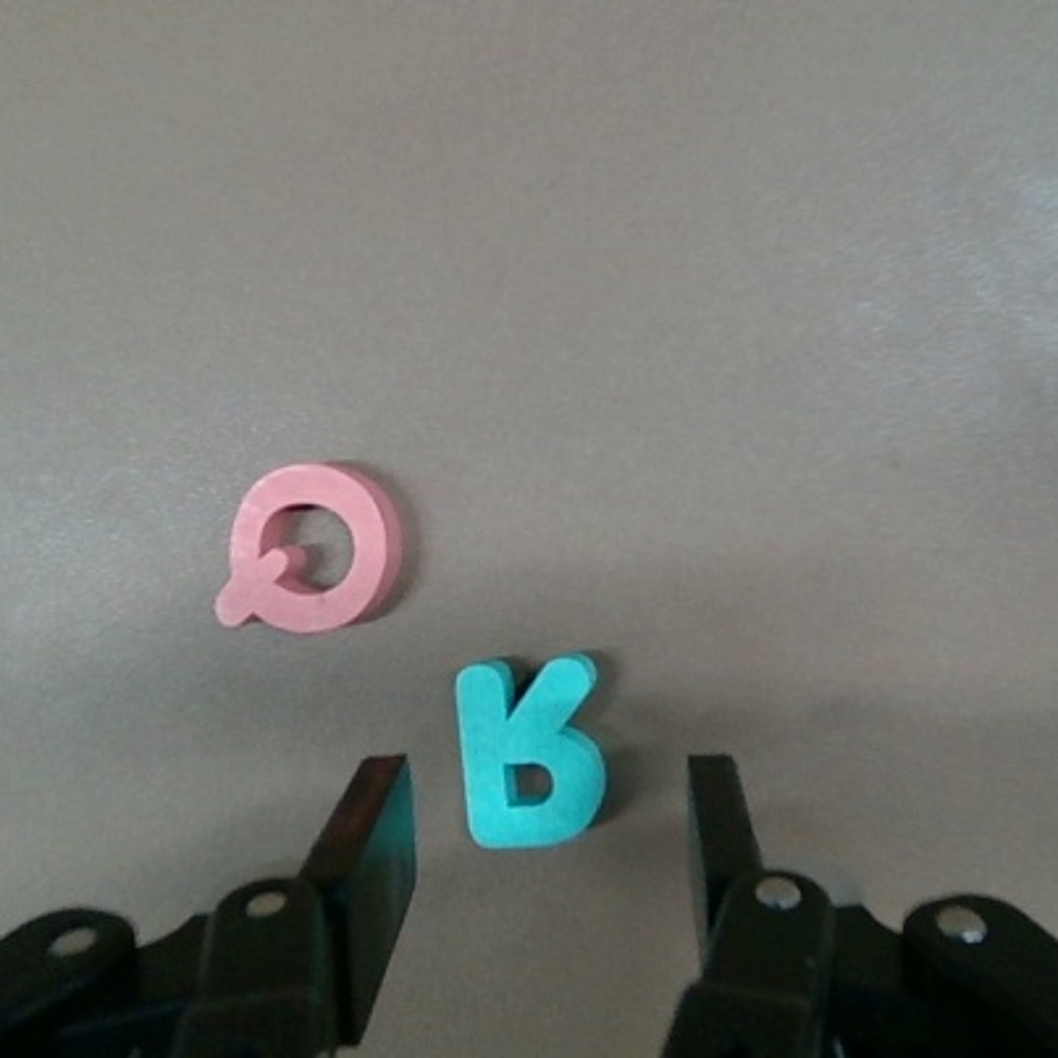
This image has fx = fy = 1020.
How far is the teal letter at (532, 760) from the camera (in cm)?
18.7
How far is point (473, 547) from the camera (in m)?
0.198
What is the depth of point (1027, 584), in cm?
18.4
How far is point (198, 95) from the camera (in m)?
0.209
